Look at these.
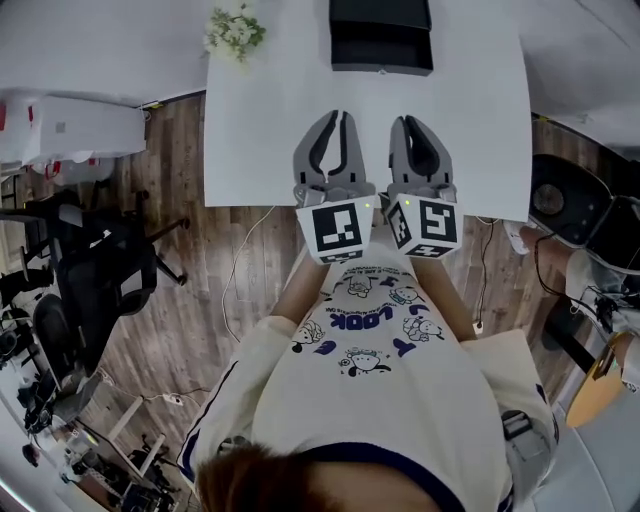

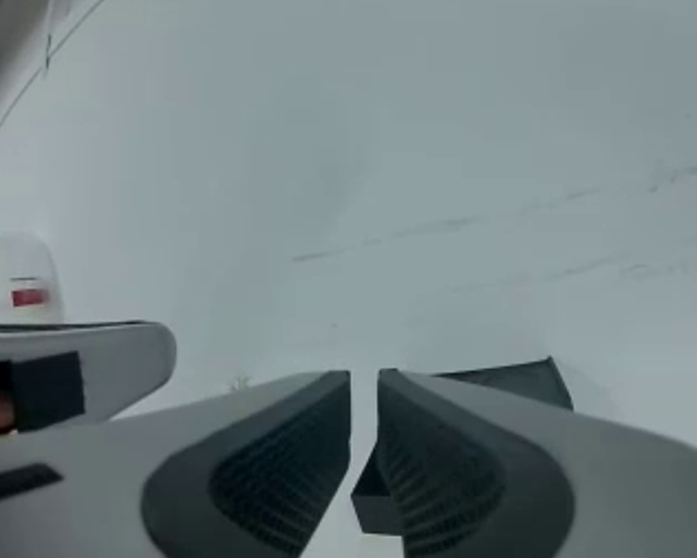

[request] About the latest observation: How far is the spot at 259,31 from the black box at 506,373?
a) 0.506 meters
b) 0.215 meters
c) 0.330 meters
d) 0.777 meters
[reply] d
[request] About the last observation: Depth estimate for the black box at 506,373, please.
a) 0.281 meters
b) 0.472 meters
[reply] b
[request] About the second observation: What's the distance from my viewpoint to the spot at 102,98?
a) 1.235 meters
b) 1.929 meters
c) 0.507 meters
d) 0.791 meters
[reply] d
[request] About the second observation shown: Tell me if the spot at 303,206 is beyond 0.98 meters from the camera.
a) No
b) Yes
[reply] a
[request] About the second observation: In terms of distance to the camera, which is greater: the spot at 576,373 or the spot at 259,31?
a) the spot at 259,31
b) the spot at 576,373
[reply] a
